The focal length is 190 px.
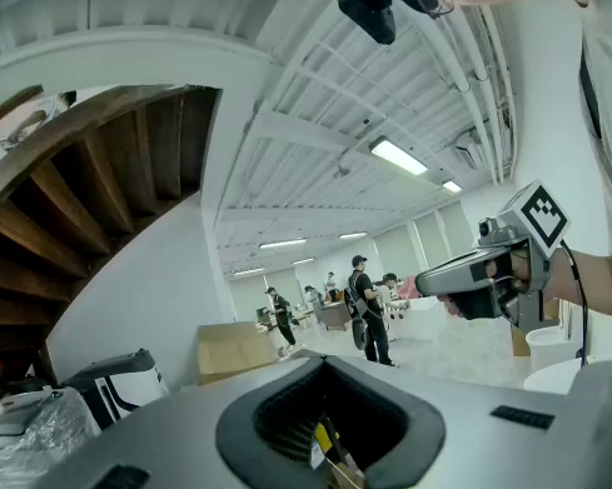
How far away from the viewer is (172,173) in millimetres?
1333

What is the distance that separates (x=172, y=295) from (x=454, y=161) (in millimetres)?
4525

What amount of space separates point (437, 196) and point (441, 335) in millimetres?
3496

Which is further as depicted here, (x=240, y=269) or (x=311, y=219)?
(x=240, y=269)

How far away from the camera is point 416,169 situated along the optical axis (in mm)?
2115

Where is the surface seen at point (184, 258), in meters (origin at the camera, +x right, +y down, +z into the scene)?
(-1.184, 0.112, 1.674)

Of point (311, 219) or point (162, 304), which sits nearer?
point (162, 304)

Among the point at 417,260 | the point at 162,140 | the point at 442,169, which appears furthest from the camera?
the point at 417,260

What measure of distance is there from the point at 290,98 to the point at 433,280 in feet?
5.40

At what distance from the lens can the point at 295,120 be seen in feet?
4.78

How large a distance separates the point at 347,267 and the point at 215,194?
4649 millimetres

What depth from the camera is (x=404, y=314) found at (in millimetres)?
3055

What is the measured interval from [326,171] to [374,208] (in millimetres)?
2413

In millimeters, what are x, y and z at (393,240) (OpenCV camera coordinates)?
(2741, -157, 5569)

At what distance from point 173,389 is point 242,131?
219.4 cm

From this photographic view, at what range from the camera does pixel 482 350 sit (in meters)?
1.67

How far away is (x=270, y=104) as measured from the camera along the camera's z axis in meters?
1.30

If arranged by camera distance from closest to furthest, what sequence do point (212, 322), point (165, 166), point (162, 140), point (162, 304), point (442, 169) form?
point (162, 140) < point (165, 166) < point (162, 304) < point (212, 322) < point (442, 169)

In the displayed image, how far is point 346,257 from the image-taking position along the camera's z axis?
19.309 ft

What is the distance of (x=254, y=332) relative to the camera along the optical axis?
1681 millimetres

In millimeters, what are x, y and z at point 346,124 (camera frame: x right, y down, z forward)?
(375, -1189, 1692)

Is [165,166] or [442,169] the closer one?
[165,166]

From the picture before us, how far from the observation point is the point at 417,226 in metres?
5.25
